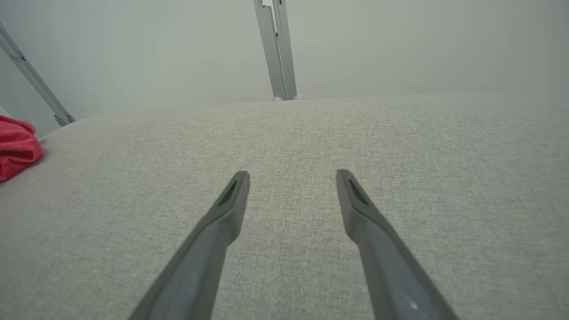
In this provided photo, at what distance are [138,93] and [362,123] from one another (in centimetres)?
83.4

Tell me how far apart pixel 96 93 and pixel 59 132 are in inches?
21.52

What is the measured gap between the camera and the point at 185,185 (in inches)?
8.05

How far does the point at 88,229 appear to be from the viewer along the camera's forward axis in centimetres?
18.3

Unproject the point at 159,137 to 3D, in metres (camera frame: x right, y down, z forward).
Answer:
(-0.165, -0.028, 0.290)

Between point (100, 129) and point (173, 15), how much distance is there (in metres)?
0.398

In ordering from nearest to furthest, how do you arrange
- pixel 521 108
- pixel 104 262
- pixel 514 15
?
pixel 104 262, pixel 521 108, pixel 514 15

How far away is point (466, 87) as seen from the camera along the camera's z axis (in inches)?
20.71

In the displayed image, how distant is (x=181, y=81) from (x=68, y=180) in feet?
1.759

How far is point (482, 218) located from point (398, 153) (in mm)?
76

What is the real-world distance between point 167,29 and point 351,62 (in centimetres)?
51.3

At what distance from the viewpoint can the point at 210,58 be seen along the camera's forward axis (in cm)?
63.2

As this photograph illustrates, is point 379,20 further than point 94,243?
Yes

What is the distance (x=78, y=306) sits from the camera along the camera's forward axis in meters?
0.134

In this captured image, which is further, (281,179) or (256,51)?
(256,51)

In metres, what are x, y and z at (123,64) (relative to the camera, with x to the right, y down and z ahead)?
(-0.529, -0.311, 0.709)

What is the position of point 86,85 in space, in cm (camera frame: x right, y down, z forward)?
(-74.4, -27.7, 80.2)

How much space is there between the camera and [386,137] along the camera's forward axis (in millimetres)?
214

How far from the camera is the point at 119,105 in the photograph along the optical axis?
831 millimetres

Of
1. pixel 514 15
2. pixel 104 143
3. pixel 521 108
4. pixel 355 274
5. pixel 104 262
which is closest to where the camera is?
pixel 355 274

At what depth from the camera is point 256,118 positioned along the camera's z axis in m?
0.297

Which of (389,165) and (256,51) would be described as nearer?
(389,165)

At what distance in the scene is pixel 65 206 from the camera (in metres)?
0.212
